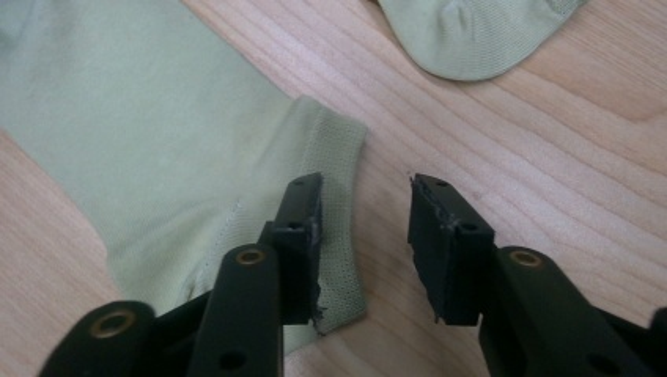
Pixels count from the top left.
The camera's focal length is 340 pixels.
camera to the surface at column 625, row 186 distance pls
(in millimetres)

121 mm

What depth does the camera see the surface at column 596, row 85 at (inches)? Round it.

5 in

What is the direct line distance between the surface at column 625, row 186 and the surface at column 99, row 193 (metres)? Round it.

0.19 m

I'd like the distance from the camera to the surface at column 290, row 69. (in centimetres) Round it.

13 cm

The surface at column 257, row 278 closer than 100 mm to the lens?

Yes

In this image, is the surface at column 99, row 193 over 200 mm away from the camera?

No

